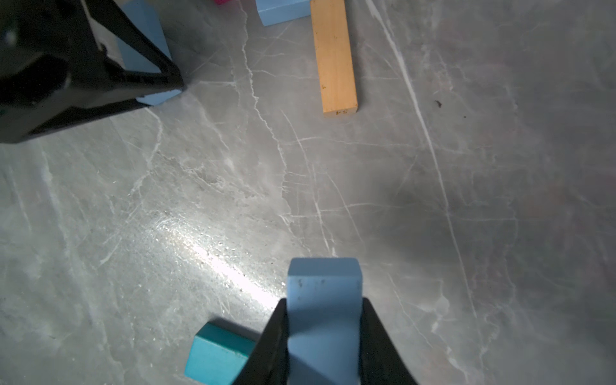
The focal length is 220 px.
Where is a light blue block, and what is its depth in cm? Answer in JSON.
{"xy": [323, 281], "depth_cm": 7.7}
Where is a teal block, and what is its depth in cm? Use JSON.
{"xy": [221, 350], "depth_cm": 15.8}
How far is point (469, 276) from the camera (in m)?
0.160
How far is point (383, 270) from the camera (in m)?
0.164
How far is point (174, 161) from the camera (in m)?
0.173
